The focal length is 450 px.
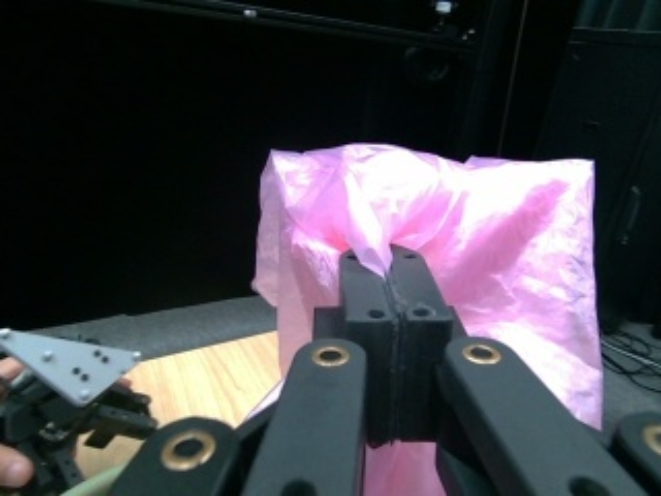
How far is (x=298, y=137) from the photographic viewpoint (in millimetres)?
1424

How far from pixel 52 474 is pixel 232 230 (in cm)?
118.1

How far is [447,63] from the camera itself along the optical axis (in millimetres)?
1432

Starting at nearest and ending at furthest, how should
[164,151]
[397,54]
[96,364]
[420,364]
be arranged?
[420,364] < [96,364] < [164,151] < [397,54]

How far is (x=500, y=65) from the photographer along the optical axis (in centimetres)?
136.8

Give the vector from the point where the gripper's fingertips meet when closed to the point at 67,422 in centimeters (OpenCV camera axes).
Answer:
(-19.0, 11.2, 19.4)

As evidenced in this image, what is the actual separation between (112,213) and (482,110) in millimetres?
1168

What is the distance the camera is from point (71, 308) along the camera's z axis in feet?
4.42

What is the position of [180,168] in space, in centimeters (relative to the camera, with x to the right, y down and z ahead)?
(-43.1, -22.9, 130.0)

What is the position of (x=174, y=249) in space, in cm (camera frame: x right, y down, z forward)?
(-48.4, 0.3, 140.5)

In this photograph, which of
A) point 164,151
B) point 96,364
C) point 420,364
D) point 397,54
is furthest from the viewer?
point 397,54

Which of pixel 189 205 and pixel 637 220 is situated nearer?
pixel 189 205

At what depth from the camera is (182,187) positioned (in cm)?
132.9

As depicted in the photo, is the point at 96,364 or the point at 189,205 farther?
the point at 189,205

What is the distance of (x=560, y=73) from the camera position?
4.711 ft

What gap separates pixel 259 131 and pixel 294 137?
11.8 cm

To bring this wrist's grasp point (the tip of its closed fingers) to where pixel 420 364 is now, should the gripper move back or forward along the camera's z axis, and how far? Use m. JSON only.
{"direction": "back", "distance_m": 0.035}

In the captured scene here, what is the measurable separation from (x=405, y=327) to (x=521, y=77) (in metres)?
1.50

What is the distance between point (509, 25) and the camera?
4.322 feet

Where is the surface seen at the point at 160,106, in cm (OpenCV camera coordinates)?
(-45.3, -37.6, 119.9)

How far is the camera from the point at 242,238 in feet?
4.91

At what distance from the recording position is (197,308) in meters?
1.55

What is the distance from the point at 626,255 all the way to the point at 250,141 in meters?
1.36

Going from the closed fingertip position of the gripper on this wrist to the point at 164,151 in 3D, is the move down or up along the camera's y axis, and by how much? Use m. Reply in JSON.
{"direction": "up", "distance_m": 0.274}

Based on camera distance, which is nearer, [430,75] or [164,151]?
[164,151]

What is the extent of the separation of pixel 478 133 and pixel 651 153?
1.696 feet

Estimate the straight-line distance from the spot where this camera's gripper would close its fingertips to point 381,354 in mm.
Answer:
38
